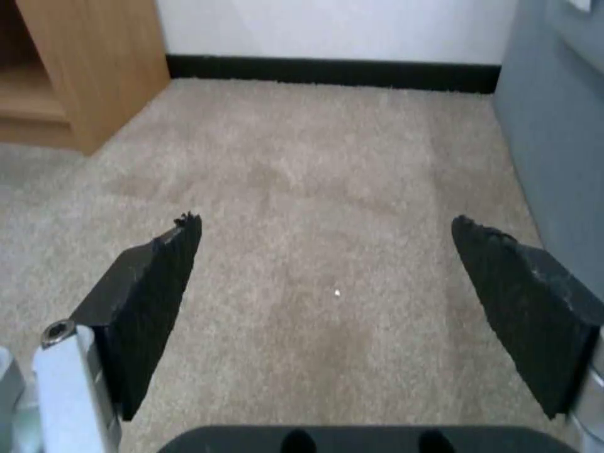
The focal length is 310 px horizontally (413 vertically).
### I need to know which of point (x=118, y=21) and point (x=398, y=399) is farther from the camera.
Point (x=118, y=21)

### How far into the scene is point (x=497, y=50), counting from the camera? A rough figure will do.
0.67 m

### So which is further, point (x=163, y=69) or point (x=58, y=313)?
Point (x=163, y=69)

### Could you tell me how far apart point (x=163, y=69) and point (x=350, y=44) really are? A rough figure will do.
0.50 m

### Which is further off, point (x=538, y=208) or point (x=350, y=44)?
Point (x=350, y=44)

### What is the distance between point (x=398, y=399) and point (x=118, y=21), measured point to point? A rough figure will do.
0.79 m

